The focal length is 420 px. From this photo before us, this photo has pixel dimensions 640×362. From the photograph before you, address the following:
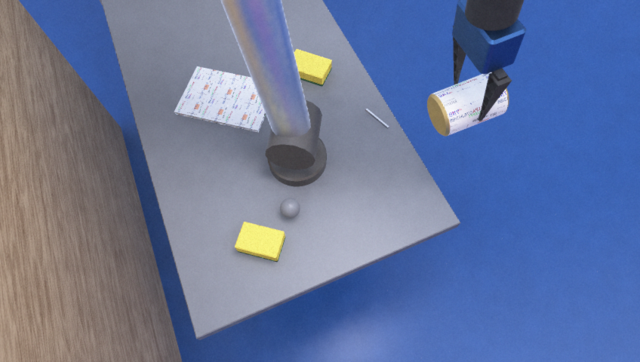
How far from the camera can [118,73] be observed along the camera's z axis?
185.3cm

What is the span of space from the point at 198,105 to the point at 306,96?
0.265 meters

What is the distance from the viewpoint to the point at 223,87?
1033 mm

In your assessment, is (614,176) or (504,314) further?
(614,176)

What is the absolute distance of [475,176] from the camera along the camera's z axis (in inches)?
63.06

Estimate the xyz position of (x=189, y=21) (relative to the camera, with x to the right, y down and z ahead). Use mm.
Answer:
(-362, -441, 1146)

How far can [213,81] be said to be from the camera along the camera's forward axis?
3.413 feet

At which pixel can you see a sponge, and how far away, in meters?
(312, 67), 1.025 meters

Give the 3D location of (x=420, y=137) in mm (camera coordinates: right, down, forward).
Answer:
(408, -176, 1683)

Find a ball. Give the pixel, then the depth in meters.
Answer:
(290, 207), 0.853 meters

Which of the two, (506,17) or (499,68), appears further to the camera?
(499,68)

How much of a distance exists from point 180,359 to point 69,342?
0.640 meters

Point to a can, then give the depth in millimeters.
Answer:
(463,105), 652 millimeters

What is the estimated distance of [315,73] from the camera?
1017 mm

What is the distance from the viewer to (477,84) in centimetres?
66.1

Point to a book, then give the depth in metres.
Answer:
(222, 99), 1.015 metres

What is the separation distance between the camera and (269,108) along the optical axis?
712 mm

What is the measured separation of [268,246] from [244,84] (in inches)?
17.21

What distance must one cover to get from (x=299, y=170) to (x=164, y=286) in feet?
2.707

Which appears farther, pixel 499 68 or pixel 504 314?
pixel 504 314

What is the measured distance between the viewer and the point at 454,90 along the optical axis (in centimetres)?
66.4
